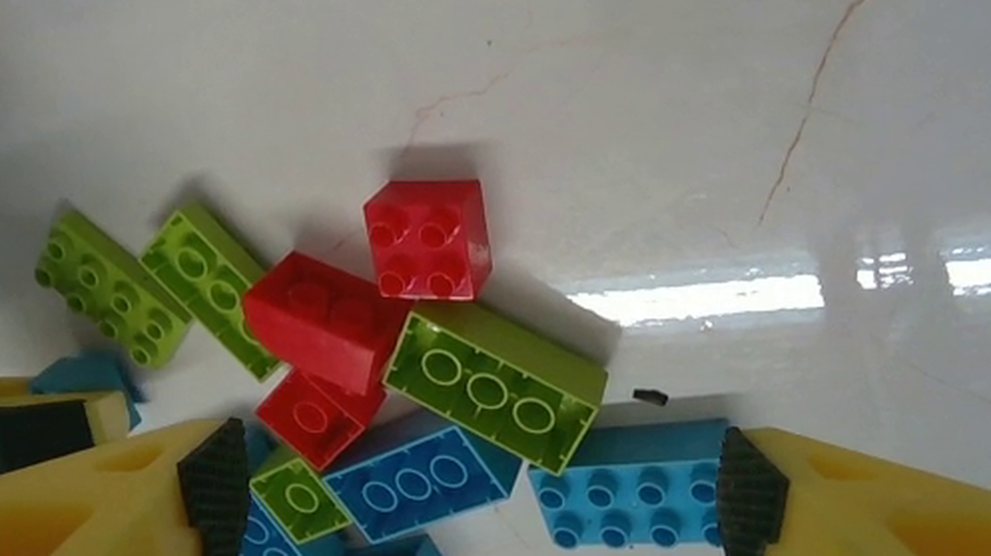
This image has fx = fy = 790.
If the arm on the image's right takes whichever of the two is further right, which does it take, the blue brick at (639, 487) or the lime green brick at (102, 279)?
=> The blue brick
If a person has spotted the lime green brick at (102, 279), is looking leftward in the picture the right advice for finding the lime green lego at (501, 379)?
=> No
Suppose the image is a map with north at the bottom. Is the blue brick at (639, 487) north of the lime green lego at (501, 379)?
=> Yes
